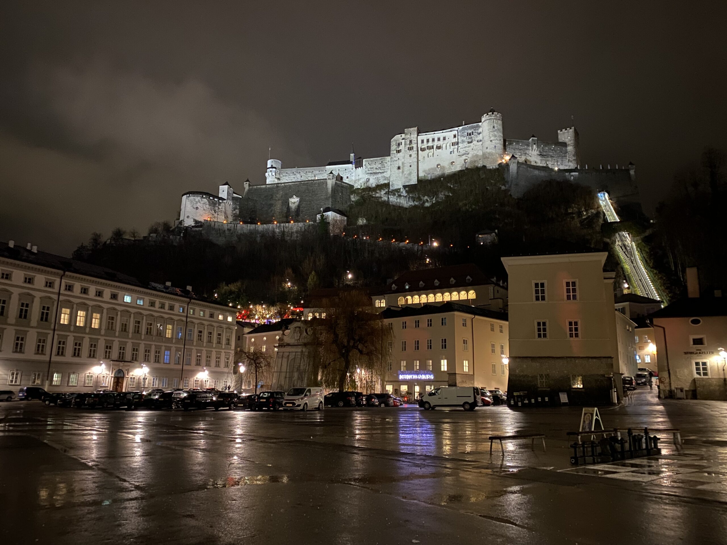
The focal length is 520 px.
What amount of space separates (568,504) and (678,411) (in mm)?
24705

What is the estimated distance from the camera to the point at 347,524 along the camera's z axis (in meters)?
5.96

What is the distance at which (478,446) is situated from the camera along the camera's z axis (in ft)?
45.2

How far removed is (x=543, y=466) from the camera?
10422mm

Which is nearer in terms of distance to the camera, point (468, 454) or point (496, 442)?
point (468, 454)

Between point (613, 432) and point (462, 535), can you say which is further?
point (613, 432)

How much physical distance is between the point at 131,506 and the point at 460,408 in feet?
106

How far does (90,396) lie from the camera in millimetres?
38844

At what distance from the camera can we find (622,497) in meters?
7.46

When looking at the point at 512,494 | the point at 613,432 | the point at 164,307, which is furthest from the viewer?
the point at 164,307

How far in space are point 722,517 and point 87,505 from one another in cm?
801

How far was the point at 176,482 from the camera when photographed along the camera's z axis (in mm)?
8328

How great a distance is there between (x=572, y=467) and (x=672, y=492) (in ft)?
8.65

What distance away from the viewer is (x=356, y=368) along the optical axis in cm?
4766

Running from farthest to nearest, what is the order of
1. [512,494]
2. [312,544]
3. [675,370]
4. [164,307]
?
[164,307] → [675,370] → [512,494] → [312,544]

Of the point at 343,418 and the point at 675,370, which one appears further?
the point at 675,370

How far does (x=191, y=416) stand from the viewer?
28.1m

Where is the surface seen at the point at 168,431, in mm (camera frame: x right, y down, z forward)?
(-6745, 5505, 17922)

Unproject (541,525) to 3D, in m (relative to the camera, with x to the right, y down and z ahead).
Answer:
(2.04, 2.92, 5.95)

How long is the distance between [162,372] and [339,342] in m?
29.8

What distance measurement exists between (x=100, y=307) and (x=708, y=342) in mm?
59698

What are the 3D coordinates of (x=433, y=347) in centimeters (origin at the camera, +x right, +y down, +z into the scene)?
(733, 777, 5391)

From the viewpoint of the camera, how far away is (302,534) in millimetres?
5574
